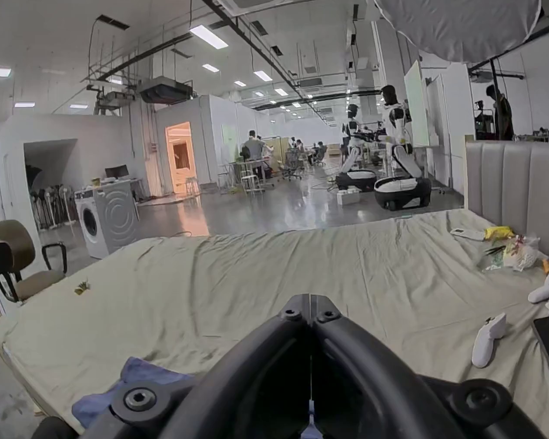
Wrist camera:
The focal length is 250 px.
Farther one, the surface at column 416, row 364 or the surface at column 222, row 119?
surface at column 222, row 119
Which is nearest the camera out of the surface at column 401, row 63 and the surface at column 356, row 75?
surface at column 401, row 63
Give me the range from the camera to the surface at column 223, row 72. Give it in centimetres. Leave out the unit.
719
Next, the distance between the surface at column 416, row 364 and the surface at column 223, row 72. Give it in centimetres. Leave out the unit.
877
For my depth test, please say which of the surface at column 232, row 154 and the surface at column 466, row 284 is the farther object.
surface at column 232, row 154
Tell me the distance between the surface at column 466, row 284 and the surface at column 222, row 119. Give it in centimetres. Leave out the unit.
794
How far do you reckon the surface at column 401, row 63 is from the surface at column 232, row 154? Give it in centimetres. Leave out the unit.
571
